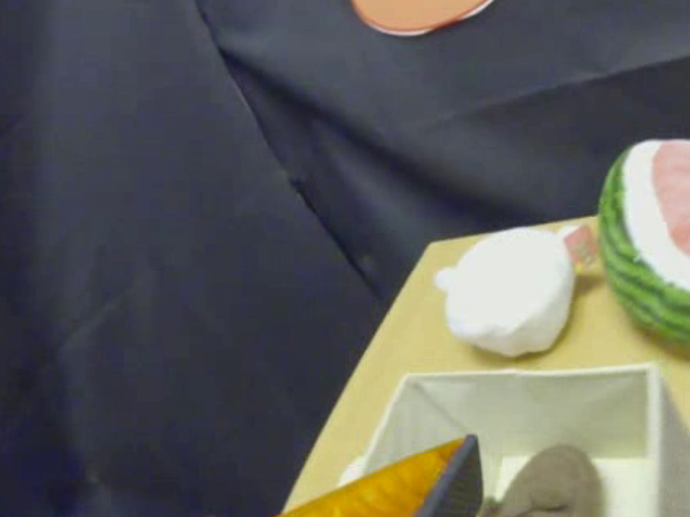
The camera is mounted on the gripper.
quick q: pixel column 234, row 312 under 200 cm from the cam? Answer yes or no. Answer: Yes
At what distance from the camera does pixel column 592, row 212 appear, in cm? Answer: 77.2 cm
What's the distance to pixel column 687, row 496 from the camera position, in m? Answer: 0.250 m
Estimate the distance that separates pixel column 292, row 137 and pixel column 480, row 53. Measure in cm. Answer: 42.5 cm
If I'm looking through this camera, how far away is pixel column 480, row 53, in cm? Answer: 71.9 cm
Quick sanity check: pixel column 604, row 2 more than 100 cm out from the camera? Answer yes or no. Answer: No
